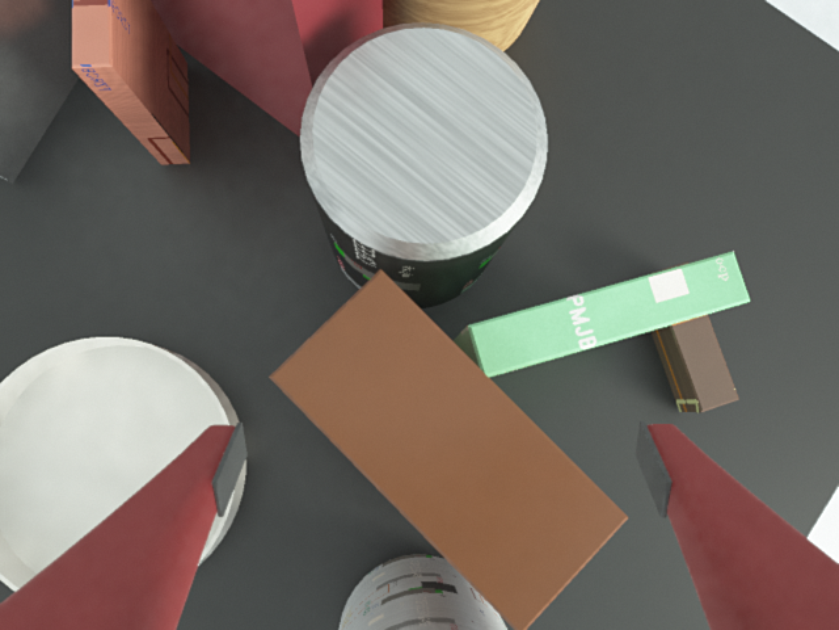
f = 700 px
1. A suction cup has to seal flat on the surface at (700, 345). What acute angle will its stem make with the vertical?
0°
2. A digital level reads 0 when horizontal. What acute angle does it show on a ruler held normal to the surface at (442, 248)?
47°
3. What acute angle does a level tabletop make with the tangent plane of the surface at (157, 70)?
90°
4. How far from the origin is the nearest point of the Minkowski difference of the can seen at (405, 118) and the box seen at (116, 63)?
0.066 m
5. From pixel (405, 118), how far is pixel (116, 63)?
0.100 m
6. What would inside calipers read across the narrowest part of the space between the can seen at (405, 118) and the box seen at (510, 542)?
0.009 m
